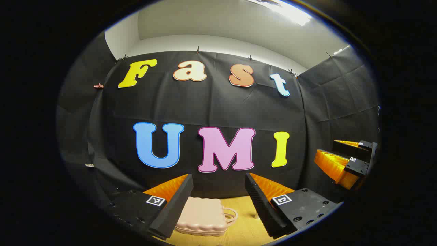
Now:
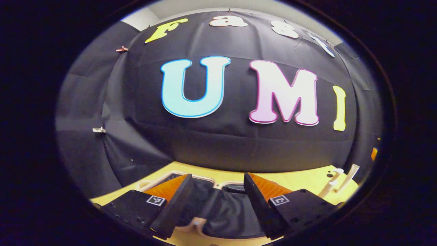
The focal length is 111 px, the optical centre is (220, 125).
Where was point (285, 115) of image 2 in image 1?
[223, 166]
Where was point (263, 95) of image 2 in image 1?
[207, 155]
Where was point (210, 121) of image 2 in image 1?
[171, 169]
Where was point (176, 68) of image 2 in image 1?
[145, 130]
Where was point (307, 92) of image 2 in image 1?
[243, 147]
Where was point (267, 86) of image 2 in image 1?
[210, 148]
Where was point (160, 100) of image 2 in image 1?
[136, 153]
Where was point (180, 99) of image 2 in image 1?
[150, 155]
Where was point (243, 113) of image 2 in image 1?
[194, 165]
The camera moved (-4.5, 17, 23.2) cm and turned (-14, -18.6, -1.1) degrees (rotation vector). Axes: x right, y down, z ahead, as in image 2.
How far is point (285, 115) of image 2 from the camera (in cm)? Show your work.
Match in image 1: (223, 166)
Lens distortion: too large to triangulate
Depth by eye ≈ 40.2 cm
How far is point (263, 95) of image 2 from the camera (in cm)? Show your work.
Match in image 1: (207, 155)
Lens distortion: too large to triangulate
Depth by eye ≈ 39.8 cm
